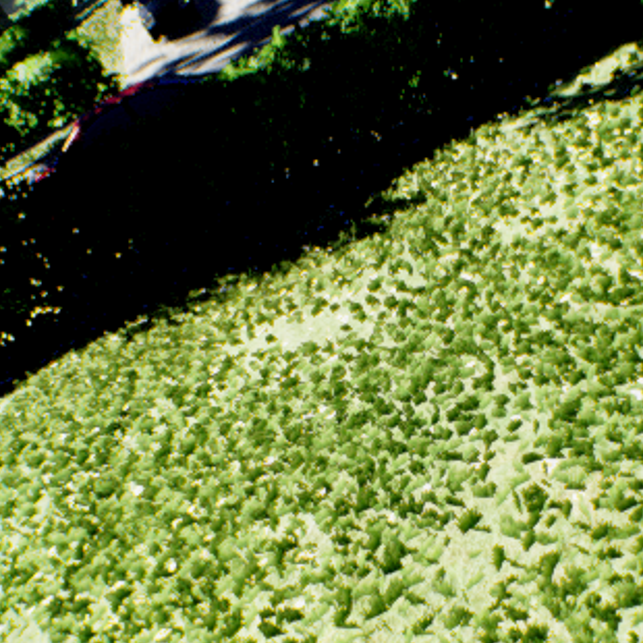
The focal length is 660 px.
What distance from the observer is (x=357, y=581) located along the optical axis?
3048 mm

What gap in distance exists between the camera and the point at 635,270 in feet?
13.6

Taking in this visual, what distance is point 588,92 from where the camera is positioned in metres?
7.59

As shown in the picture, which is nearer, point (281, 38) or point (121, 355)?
point (121, 355)

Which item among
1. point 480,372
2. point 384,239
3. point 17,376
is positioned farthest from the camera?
point 17,376

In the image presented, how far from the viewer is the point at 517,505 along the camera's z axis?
2899mm

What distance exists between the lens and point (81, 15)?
68.2 meters

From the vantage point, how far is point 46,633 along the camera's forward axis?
400 centimetres

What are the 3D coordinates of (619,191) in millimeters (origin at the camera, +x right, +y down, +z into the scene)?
(2327, -983, 5068)

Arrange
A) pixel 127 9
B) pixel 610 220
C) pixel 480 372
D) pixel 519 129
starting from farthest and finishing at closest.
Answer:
pixel 127 9, pixel 519 129, pixel 610 220, pixel 480 372

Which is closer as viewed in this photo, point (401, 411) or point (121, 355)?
point (401, 411)

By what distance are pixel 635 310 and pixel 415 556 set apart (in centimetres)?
198

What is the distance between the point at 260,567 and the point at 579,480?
5.69 ft

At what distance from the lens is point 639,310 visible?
3743 mm

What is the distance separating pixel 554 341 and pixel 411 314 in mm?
1581

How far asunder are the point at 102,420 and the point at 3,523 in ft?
3.82

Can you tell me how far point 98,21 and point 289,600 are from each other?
3953cm

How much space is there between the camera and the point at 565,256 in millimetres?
4680

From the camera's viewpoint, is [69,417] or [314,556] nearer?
[314,556]

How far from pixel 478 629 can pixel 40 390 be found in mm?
6954

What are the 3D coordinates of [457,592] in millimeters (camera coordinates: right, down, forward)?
(594, 1181, 2696)

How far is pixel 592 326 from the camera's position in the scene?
12.4 feet

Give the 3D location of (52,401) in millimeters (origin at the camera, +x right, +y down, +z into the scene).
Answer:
(-2866, 939, 7661)
